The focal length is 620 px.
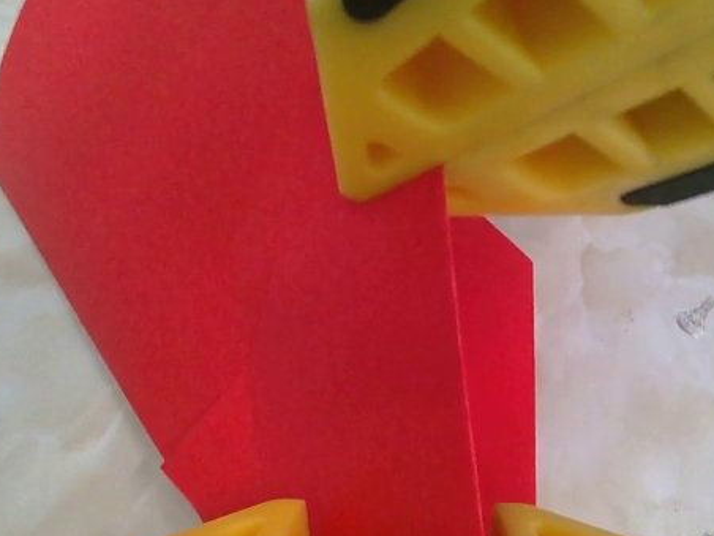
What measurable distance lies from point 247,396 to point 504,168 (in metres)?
0.059

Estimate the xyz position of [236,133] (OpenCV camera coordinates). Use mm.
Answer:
(-18, -20, 98)

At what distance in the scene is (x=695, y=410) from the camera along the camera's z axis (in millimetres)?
131

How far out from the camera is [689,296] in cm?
14.9

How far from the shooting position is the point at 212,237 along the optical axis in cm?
10.4

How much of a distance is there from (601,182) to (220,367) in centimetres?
7.0

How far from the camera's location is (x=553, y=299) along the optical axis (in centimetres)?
14.7

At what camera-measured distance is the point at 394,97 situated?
0.053 metres

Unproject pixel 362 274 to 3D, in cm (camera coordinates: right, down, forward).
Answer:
(0.1, 0.1, 8.1)

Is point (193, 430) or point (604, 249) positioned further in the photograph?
point (604, 249)

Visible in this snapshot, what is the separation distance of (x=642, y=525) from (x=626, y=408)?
0.082ft

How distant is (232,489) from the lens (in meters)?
0.107

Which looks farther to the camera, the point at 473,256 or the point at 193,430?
the point at 473,256

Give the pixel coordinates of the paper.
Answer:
(280,237)

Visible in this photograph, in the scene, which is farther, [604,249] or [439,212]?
[604,249]

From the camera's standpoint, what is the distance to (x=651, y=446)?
0.415 feet

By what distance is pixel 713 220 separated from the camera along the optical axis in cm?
16.3

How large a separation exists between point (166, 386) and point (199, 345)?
0.047 ft
